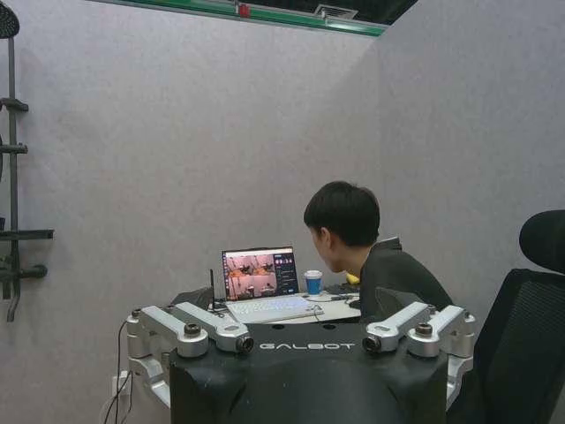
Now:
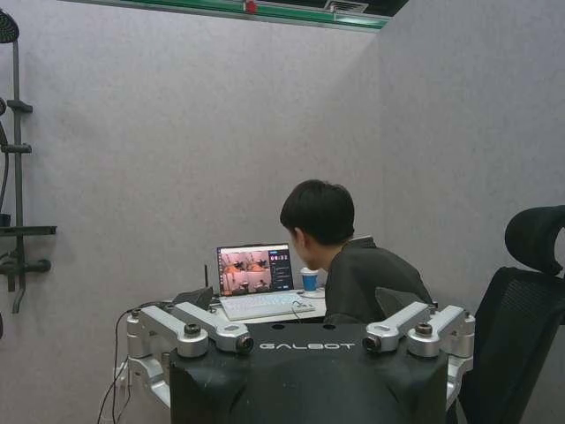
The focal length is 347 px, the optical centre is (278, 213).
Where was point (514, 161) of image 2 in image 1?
[520, 165]
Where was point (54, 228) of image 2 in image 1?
[51, 232]
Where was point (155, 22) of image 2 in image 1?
[157, 22]
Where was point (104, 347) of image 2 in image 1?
[103, 355]
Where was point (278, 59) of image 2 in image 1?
[280, 62]
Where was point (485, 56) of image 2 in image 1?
[491, 64]
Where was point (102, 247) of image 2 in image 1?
[102, 252]
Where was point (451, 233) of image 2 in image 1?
[455, 236]
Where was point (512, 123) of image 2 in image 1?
[518, 128]
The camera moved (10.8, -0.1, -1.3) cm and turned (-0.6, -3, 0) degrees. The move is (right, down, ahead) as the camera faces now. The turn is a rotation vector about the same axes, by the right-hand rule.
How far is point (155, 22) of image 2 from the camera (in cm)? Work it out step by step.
In image 1: (157, 22)
Lens distortion: small
With the camera's turn undone = (157, 22) rotated by (0.6, 3, 0) degrees = (176, 20)
Shift in x = 176 - 155 = 21 px
Pixels from centre = 176 - 278 = -102 px
Depth = (focal length * move right - pixels from centre * move ahead) / shift = (347 * 10.8 - (-102) * (-1.3)) / 21 = (3747.6 - 132.6) / 21 = 3615 / 21 = 172.1 cm
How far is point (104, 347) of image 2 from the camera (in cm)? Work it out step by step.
In image 1: (103, 355)
Lens distortion: small
With the camera's turn undone = (103, 355) rotated by (0.6, 3, 0) degrees = (126, 347)
Shift in x = 126 - 104 = 22 px
Pixels from centre = 126 - 278 = -152 px
Depth = (focal length * move right - pixels from centre * move ahead) / shift = (347 * 10.8 - (-152) * (-1.3)) / 22 = (3747.6 - 197.6) / 22 = 3550 / 22 = 161.4 cm
